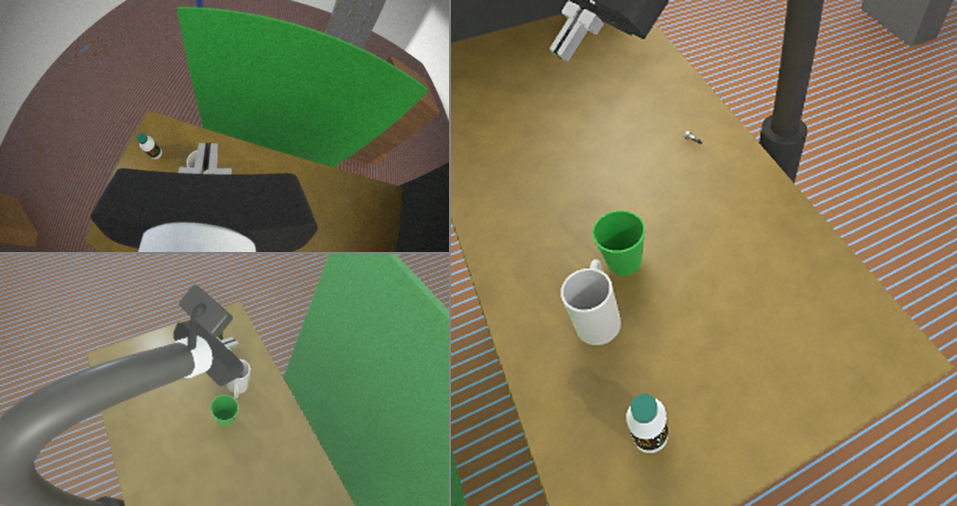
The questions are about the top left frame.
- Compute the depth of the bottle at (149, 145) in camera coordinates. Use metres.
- About 0.490 metres
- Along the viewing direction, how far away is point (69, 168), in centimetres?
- About 144.5 centimetres
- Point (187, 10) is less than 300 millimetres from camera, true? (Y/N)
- N
